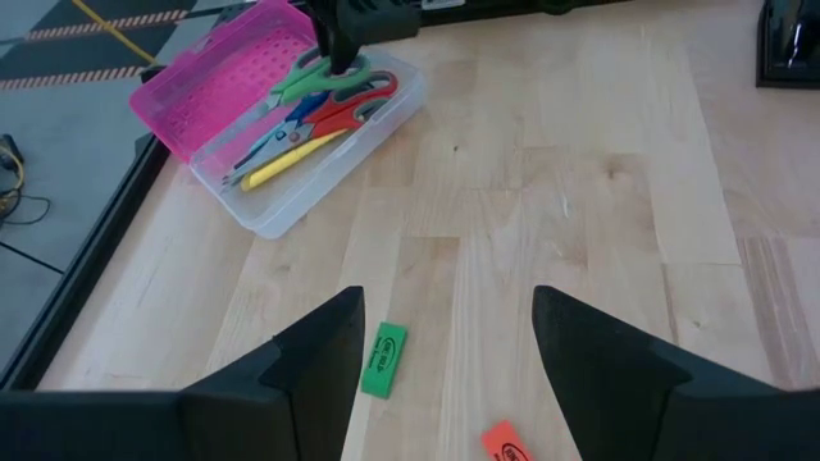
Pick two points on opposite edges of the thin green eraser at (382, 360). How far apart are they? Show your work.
True span ≈ 4.8 cm
Edges: (372, 394), (393, 324)
Apparent span = √((393 - 372)² + (394 - 324)²) = 73 px
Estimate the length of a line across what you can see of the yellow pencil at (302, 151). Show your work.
True span ≈ 11.3 cm
Edges: (241, 187), (343, 129)
Apparent span = √((343 - 241)² + (187 - 129)²) = 117 px
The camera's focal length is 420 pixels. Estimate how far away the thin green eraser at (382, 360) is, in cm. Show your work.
Distance from the camera = focal length × true span / apparent span = 420 × 4.8 / 73 = 27.6 cm
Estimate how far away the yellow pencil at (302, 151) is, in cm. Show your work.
Distance from the camera = focal length × true span / apparent span = 420 × 11.3 / 117 = 40.6 cm
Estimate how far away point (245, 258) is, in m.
0.369
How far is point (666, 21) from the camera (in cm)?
39.4
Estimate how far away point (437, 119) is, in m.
0.399
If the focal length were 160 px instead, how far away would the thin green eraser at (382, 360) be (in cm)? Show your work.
Distance from the camera = focal length × true span / apparent span = 160 × 4.8 / 73 = 10.5 cm
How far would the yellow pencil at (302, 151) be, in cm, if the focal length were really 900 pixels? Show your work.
Distance from the camera = focal length × true span / apparent span = 900 × 11.3 / 117 = 86.9 cm
